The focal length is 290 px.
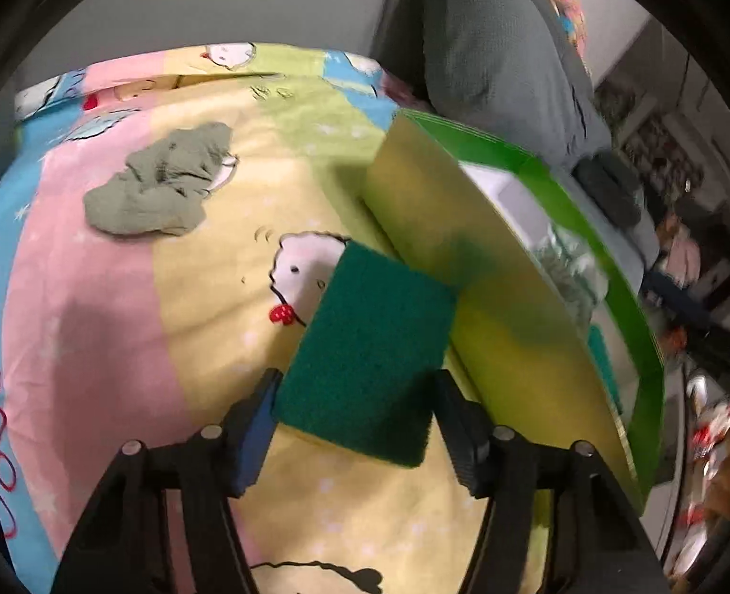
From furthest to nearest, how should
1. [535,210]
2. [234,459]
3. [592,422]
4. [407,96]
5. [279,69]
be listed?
[407,96] → [279,69] → [535,210] → [592,422] → [234,459]

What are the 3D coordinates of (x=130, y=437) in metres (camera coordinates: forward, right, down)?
(0.082, -0.098, 0.058)

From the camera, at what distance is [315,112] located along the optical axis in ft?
0.90

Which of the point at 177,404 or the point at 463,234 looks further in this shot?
the point at 463,234

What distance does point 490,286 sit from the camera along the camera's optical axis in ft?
0.44

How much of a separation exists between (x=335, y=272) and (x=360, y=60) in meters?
0.48

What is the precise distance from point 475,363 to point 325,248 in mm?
108

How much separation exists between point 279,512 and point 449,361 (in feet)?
0.39

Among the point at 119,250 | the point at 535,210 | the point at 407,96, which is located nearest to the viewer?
the point at 119,250

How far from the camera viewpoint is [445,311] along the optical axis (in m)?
0.14

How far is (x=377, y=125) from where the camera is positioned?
306 millimetres

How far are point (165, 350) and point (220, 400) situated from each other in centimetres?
3.5

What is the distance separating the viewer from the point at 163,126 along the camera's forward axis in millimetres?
188

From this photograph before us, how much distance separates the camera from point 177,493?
0.08m

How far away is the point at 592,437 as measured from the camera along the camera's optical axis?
0.306 feet

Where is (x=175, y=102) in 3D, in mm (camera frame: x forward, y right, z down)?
(209, -200, -208)

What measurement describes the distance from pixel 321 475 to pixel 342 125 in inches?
12.16

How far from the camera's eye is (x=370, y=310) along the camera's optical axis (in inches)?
4.94

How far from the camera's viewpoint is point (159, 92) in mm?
243

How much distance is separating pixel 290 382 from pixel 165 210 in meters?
0.11

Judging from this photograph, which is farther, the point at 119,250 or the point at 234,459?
the point at 119,250

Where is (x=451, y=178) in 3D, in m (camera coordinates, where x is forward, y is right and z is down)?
(0.135, 0.044, -0.060)

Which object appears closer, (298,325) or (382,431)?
(382,431)
